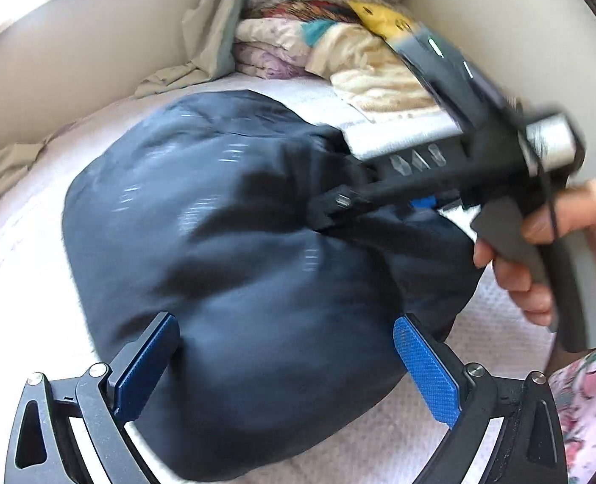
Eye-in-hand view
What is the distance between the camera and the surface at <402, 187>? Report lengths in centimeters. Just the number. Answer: 11.5
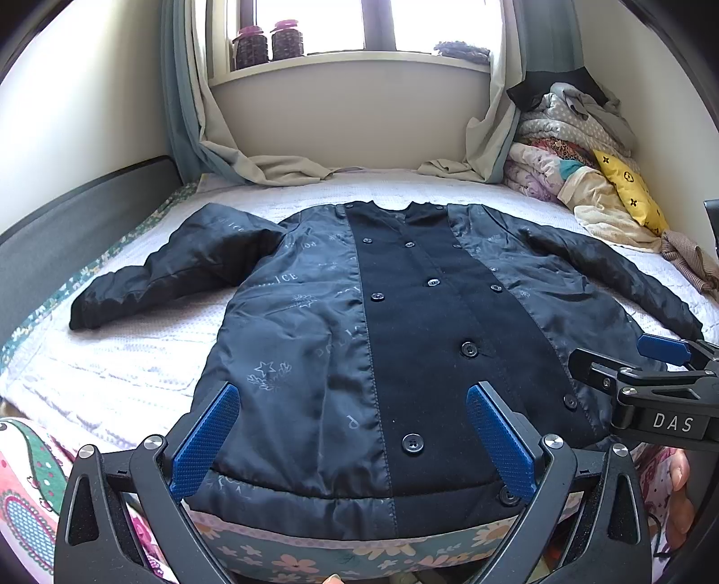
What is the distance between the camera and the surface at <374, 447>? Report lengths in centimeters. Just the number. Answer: 16.2
